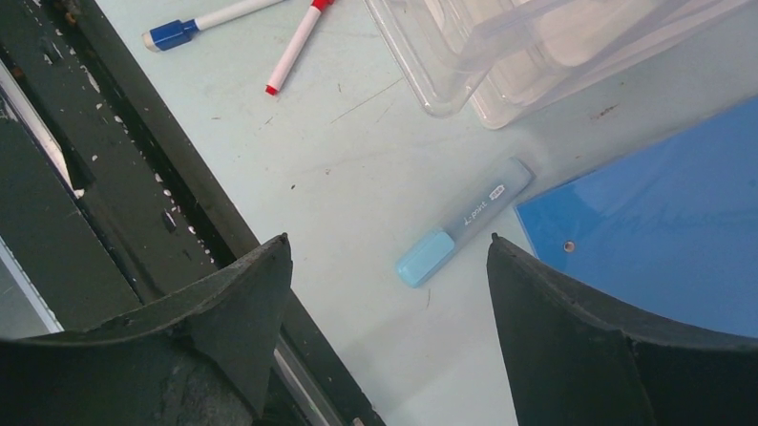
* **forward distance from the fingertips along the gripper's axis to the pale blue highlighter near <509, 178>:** 0.114 m
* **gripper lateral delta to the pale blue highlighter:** right by 0.085 m
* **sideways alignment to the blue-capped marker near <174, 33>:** left by 0.158 m
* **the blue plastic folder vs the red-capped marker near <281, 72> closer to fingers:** the red-capped marker
